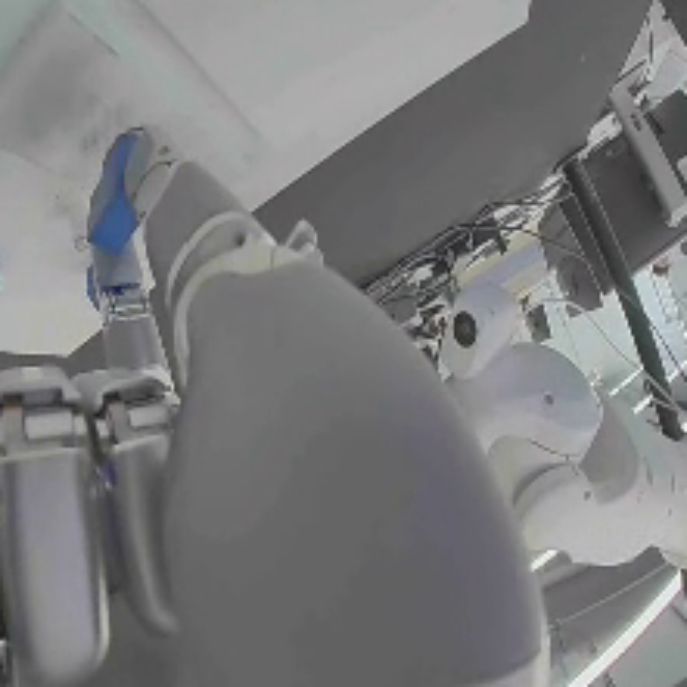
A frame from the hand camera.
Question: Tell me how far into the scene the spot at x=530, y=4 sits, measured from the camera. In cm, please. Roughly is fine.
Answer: I'd say 21 centimetres.

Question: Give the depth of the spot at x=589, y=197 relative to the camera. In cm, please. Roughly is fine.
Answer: I'd estimate 50 centimetres.

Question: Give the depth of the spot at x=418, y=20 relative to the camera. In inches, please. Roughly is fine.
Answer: Maybe 7 inches.

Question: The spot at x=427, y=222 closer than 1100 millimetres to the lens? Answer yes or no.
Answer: yes

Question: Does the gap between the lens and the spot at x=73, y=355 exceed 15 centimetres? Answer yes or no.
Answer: yes

